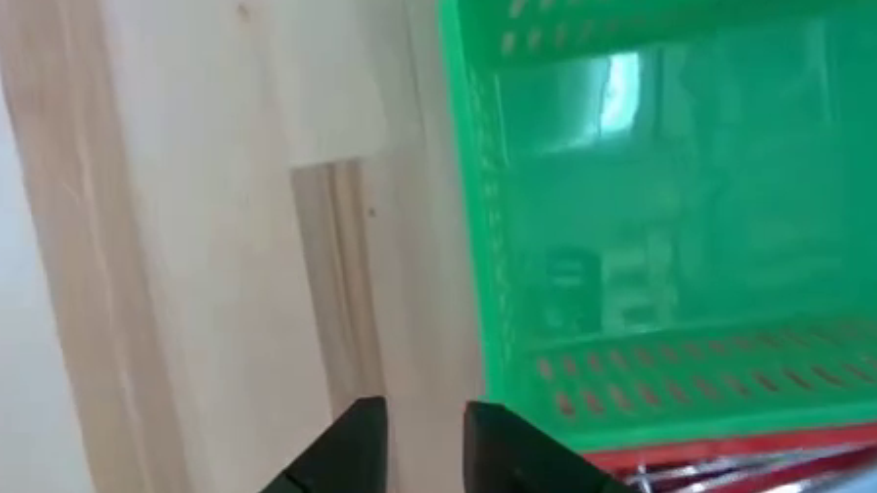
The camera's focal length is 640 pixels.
Tell me how much farther the gripper must advance to line up with the adjoining green basket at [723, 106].
0.10 m.
How far must I translate sideways so my jaws align with the adjoining green basket?
Right: 0.09 m.
How should the TCP move vertically in its camera image, up or down, to point straight at the adjoining green basket?
Up.
